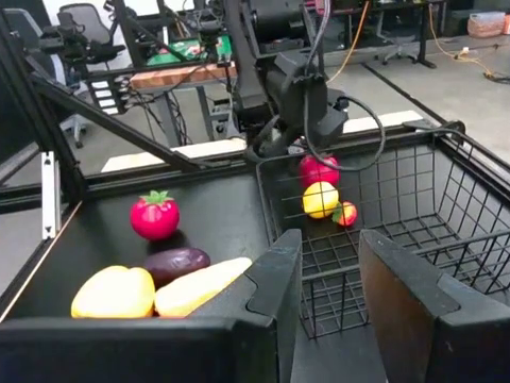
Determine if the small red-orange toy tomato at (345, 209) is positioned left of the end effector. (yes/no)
No.
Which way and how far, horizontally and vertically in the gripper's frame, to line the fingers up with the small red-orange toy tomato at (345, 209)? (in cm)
5cm to the right, 15cm down.
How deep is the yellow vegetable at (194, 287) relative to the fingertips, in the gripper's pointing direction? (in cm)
23cm.
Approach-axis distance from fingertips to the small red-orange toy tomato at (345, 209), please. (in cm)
37cm.
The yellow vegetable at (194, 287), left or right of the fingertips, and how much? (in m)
0.14m to the left.
